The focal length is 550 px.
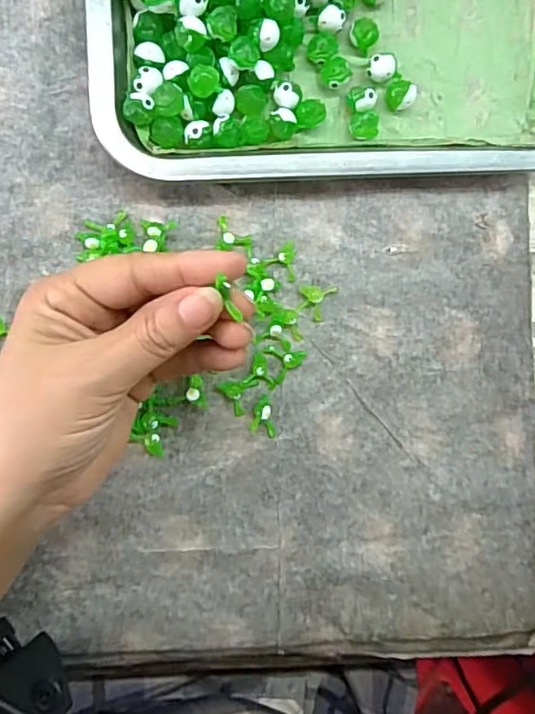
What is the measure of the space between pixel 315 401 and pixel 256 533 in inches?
2.82

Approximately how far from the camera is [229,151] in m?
0.26

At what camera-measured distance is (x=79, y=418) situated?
0.623 ft

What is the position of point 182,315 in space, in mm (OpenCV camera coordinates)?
(-30, -17, 192)

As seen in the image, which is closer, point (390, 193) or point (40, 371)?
point (40, 371)

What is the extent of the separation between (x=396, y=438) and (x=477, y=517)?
0.202ft

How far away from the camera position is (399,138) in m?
0.29

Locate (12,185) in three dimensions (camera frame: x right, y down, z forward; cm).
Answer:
(-12.6, -8.6, 25.6)

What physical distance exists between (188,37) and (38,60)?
7.7 centimetres

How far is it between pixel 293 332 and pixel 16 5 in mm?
218

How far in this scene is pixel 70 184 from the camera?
0.865ft

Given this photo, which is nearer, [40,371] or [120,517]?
[40,371]

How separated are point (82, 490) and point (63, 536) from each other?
0.07 m

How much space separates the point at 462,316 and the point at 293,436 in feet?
0.37

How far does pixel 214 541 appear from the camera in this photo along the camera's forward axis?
293 mm

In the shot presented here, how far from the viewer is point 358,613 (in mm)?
311

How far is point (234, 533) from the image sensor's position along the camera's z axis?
0.29 metres

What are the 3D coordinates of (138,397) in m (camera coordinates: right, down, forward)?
(-0.055, 0.014, 0.236)

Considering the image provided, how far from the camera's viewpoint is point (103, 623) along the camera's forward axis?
286 mm

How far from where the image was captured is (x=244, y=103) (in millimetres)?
264

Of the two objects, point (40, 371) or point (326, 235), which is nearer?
point (40, 371)

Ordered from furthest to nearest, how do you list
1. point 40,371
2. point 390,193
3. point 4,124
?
1. point 390,193
2. point 4,124
3. point 40,371

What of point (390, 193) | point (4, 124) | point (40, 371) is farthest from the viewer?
point (390, 193)
